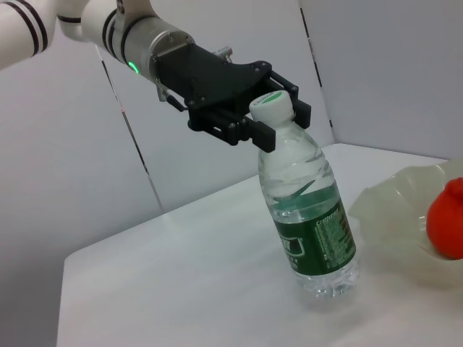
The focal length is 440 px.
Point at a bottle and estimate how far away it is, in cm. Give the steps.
Pixel: (298, 183)
Opposite edges: (268, 94), (335, 296)
Size in pixels = √((335 - 268)² + (296 - 94)²) = 213 px
Physical size ≈ 18.9 cm
Depth = focal length × physical size / size in pixels = 440 × 18.9 / 213 = 39.0 cm
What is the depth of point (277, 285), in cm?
48.8
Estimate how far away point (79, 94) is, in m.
0.788
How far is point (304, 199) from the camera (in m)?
0.360
